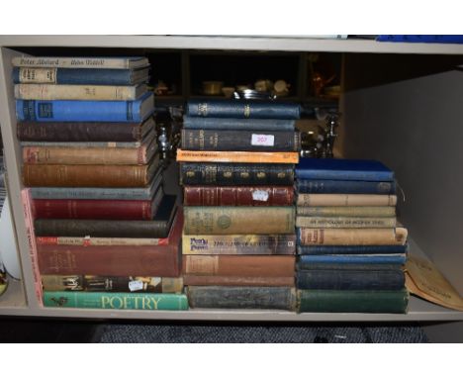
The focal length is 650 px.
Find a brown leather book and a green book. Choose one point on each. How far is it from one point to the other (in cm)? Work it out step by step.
Brown leather book: pixel (238, 265), depth ≈ 105.0 cm
Green book: pixel (116, 300), depth ≈ 105.8 cm
Offset in the image plane ≈ 20.8 cm
Depth offset = 105.8 - 105.0 = 0.8 cm
Total distance = √(offset in the image plane² + depth offset²) = √(20.8² + 0.8²) = 20.8 cm
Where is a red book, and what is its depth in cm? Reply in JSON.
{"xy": [115, 257], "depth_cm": 104.4}
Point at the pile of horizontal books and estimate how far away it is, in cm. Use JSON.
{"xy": [96, 184], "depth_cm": 101.6}
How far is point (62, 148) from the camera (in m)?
1.008
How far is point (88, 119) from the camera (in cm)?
100.2
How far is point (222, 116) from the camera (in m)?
0.996
